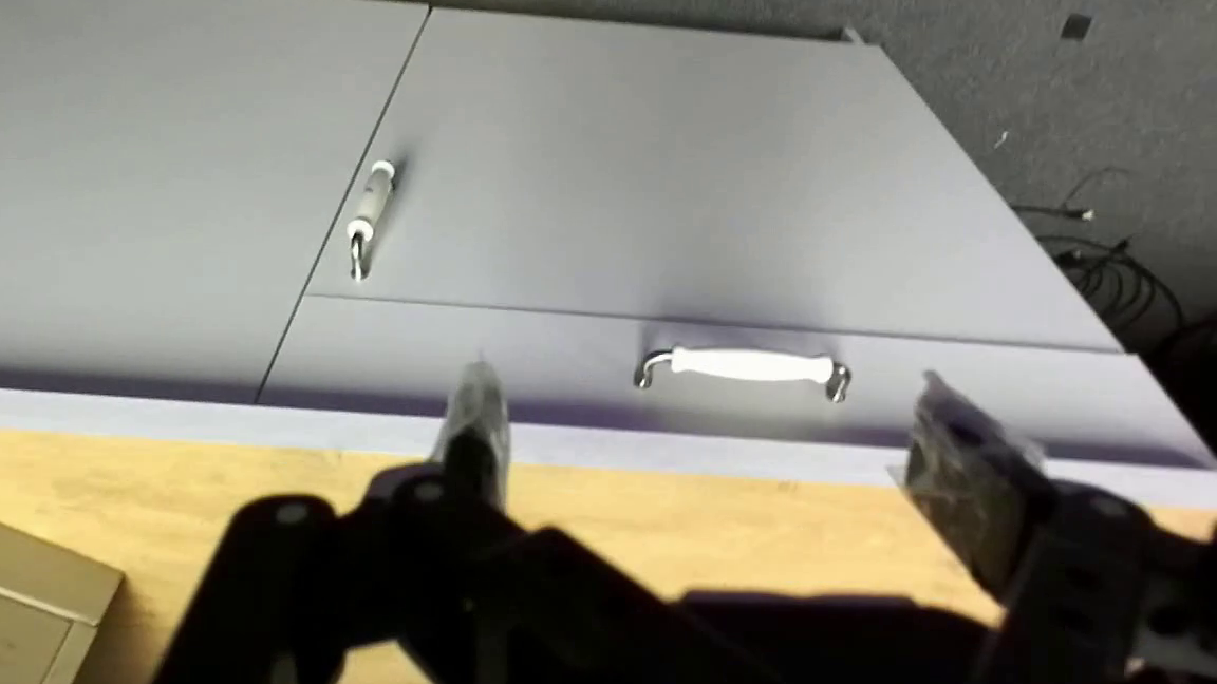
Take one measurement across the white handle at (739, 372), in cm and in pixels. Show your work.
Actual size ≈ 12.8 cm
Edges: (639, 365), (850, 380)
Size in pixels = √((850 − 639)² + (380 − 365)²) = 212 px
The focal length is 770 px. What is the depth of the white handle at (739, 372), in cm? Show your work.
Distance from the camera = focal length × actual size ÷ size in pixels = 770 × 12.8 ÷ 212 = 46.5 cm
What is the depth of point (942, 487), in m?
0.143
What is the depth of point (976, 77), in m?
1.120
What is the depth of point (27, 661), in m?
0.413
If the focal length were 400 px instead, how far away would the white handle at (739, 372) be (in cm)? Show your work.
Distance from the camera = focal length × actual size ÷ size in pixels = 400 × 12.8 ÷ 212 = 24.2 cm
